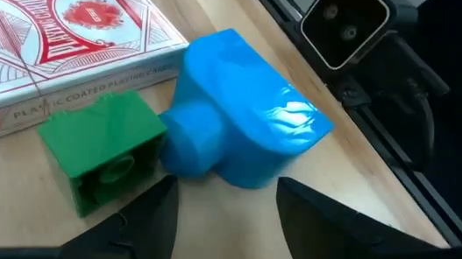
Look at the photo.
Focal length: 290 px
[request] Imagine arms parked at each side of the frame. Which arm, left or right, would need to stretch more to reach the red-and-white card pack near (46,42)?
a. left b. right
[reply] b
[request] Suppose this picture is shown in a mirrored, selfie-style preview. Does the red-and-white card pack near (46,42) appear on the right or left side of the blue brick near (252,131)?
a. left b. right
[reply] b
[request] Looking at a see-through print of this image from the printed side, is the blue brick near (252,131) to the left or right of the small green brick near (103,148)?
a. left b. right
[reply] b
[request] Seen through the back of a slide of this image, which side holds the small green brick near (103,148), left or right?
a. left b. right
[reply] b
